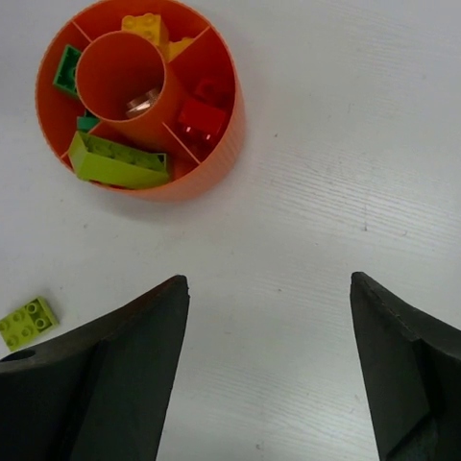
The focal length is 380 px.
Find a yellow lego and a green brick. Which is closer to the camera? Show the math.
Yellow lego: pixel (149, 26), depth: about 28.9 cm
Green brick: pixel (34, 319), depth: about 34.7 cm
Depths: 28.9 < 34.7
Closer: yellow lego
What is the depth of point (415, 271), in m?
0.36
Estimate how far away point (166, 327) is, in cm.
12.0
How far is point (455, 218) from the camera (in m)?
0.36
